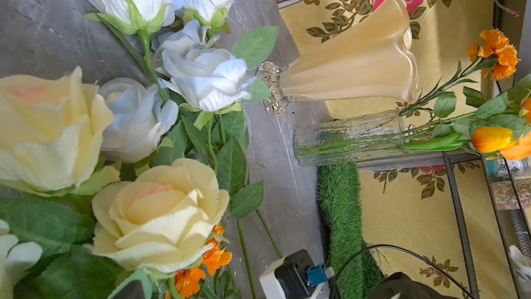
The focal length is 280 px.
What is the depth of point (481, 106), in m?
0.464
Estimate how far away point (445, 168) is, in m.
0.857
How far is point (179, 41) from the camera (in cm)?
26.1
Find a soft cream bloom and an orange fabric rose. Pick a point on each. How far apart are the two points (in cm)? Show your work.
Soft cream bloom: at (24, 127), depth ≈ 12.2 cm
Orange fabric rose: at (492, 139), depth ≈ 37.0 cm
Gap across the image ≈ 40.3 cm
Depth gap = 37.0 - 12.2 = 24.8 cm
Distance = √(gap across the image² + depth gap²) = √(40.3² + 24.8²) = 47.3 cm
